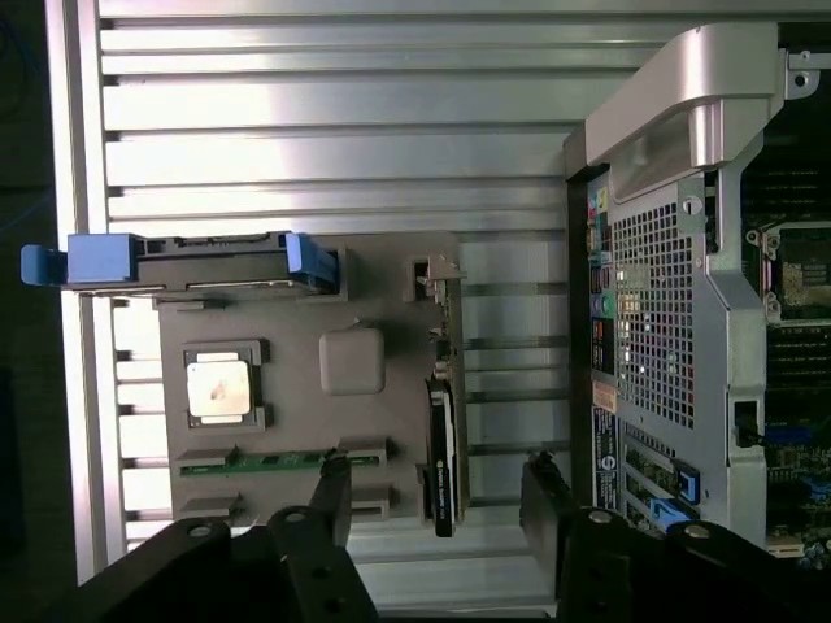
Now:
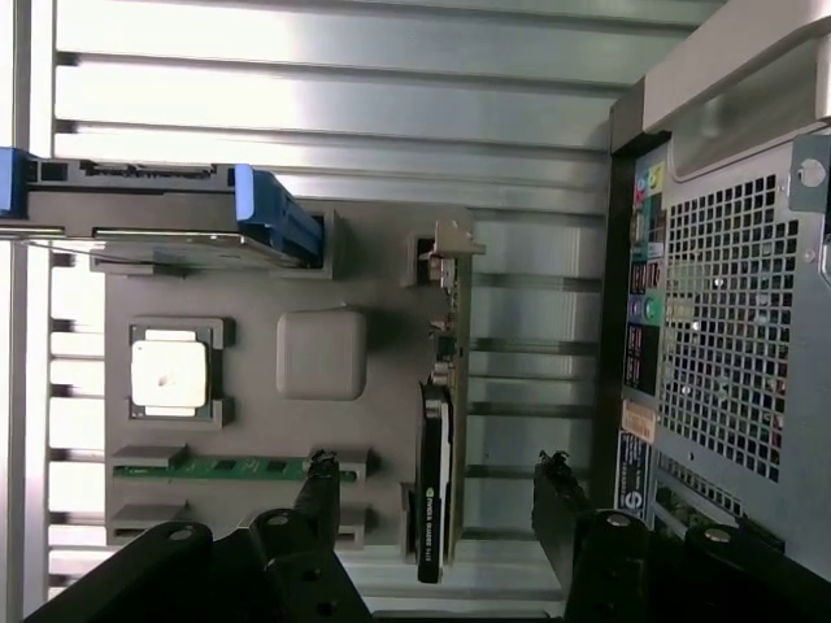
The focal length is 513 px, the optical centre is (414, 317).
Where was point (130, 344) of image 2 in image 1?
[185, 367]
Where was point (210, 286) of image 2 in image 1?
[246, 313]
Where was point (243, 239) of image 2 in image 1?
[290, 283]
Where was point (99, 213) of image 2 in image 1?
[189, 273]
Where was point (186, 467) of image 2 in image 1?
[239, 464]
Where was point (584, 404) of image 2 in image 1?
[562, 387]
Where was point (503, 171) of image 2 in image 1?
[479, 200]
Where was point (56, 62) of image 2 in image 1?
[105, 140]
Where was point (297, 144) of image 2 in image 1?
[309, 191]
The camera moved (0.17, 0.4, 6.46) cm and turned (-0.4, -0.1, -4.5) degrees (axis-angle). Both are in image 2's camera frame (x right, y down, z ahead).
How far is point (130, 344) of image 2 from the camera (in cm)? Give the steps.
In image 1: (185, 367)
Lens distortion: small
Without the rotation = (185, 367) rotated by (0.4, 0.1, 4.5) degrees = (183, 345)
Shift in x = 183 - 130 = 53 px
Pixels from centre = 183 - 414 = -231 px
Depth = (focal length * move right - pixels from centre * move ahead) / shift = (513 * 0.17 - (-231) * 6.46) / 53 = (87.21 - (-1492.26)) / 53 = 1579.47 / 53 = 29.8 cm
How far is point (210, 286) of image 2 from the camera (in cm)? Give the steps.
In image 1: (246, 313)
Lens distortion: small
Without the rotation = (246, 313) rotated by (0.4, 0.1, 4.5) degrees = (248, 296)
Shift in x = 248 - 210 = 38 px
Pixels from centre = 248 - 414 = -166 px
Depth = (focal length * move right - pixels from centre * move ahead) / shift = (513 * 0.17 - (-166) * 6.46) / 38 = (87.21 - (-1072.36)) / 38 = 1159.57 / 38 = 30.5 cm
